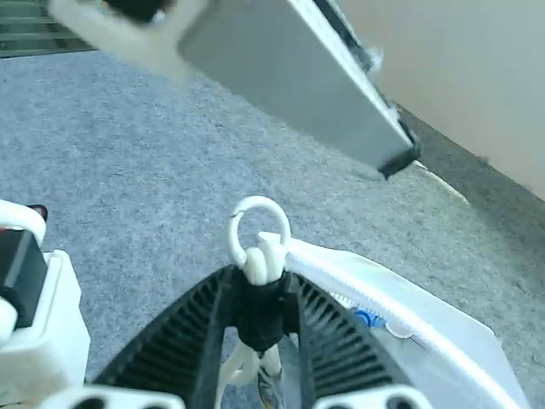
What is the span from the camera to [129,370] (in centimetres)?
8.2

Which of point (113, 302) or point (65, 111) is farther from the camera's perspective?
point (65, 111)

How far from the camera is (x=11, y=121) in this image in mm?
411

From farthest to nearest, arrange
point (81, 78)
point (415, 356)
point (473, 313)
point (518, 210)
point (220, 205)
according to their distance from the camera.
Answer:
point (81, 78), point (518, 210), point (220, 205), point (473, 313), point (415, 356)

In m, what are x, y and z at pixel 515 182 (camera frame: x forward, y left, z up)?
(0.473, -0.286, 0.027)

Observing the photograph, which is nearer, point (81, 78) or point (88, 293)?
point (88, 293)

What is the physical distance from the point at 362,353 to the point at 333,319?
1.4 centimetres

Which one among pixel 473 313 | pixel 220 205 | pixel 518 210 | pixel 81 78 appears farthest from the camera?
pixel 81 78

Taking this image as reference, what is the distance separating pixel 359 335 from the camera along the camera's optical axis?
0.095 m

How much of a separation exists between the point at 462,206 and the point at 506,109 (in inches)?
5.55

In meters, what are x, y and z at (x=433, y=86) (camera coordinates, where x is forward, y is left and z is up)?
(0.533, -0.208, 0.164)

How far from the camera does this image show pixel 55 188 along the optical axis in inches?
13.76

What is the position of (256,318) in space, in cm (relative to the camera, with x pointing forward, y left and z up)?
(12.1, 0.8, -3.6)

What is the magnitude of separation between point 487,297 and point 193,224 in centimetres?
26.5

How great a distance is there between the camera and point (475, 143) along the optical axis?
0.503 m

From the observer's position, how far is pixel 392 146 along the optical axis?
105 millimetres

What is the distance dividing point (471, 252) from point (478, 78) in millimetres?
238

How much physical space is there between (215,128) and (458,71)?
319 millimetres

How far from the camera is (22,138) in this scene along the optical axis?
393mm

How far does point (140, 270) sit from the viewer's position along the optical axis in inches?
11.84

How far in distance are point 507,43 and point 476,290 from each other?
11.45 inches

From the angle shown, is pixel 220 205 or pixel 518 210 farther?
pixel 518 210

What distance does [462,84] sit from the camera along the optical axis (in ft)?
1.632
